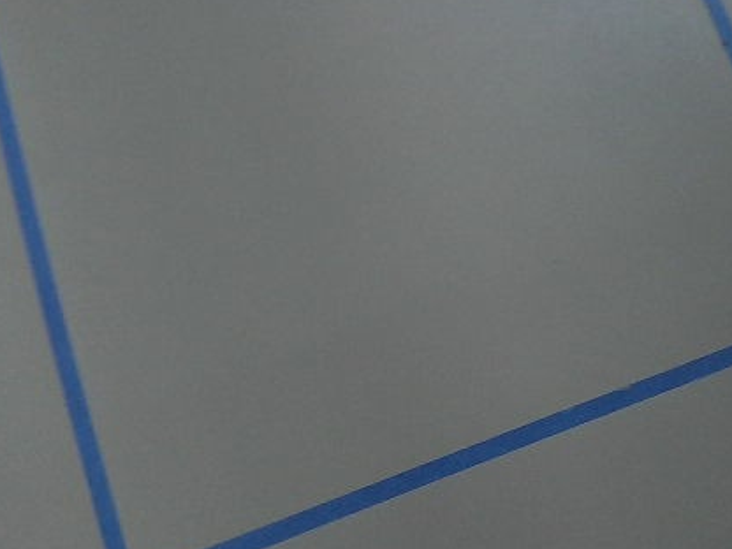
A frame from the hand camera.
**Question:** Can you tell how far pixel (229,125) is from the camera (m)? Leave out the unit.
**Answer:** 0.454

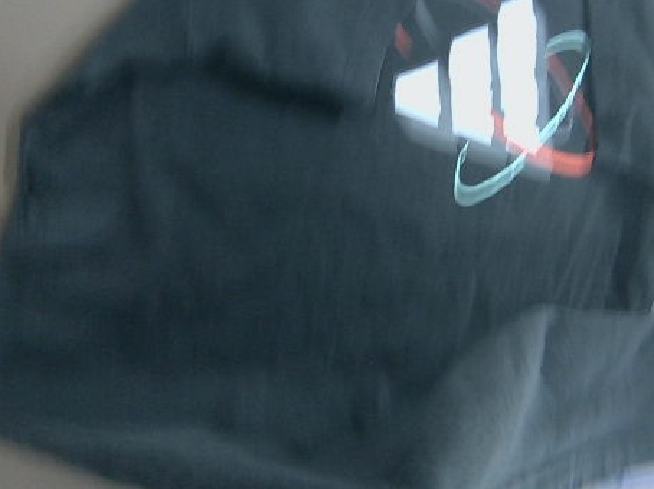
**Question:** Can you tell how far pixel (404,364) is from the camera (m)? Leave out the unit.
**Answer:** 0.436

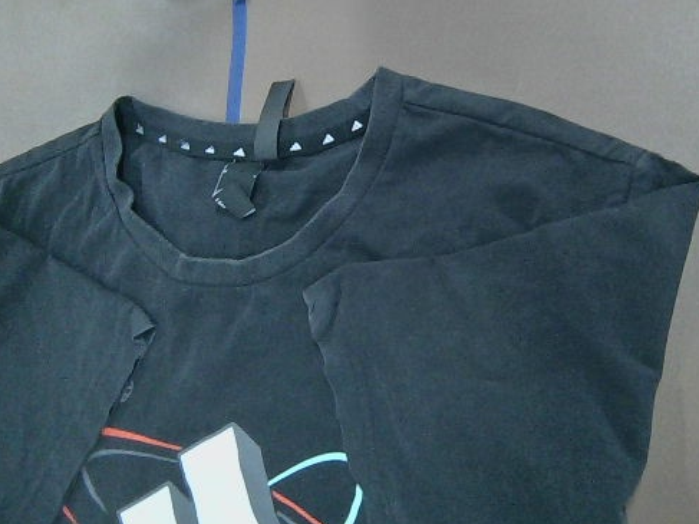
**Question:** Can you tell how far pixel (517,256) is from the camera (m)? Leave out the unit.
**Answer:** 0.318

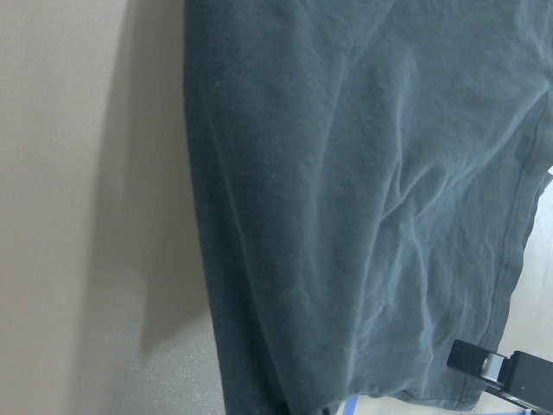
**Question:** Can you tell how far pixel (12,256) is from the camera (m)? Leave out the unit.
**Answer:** 0.154

